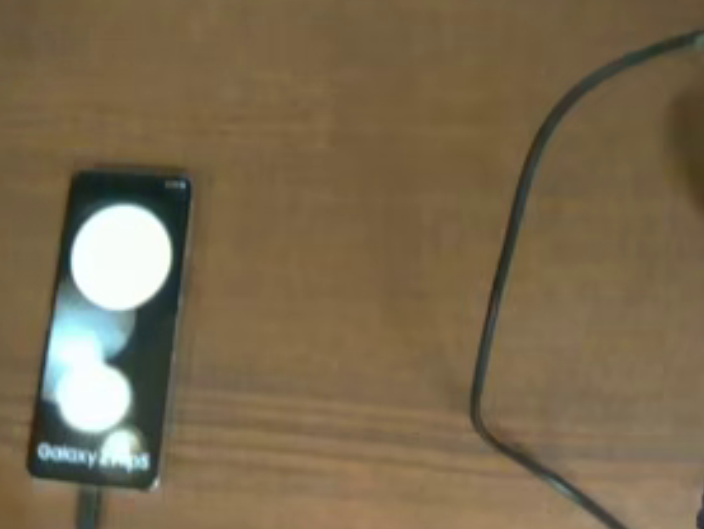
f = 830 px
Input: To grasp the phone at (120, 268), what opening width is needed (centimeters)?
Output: 6.9 centimeters
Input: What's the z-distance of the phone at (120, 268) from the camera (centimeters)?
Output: 44.9 centimeters
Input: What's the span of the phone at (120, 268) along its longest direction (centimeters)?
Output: 16.5 centimeters
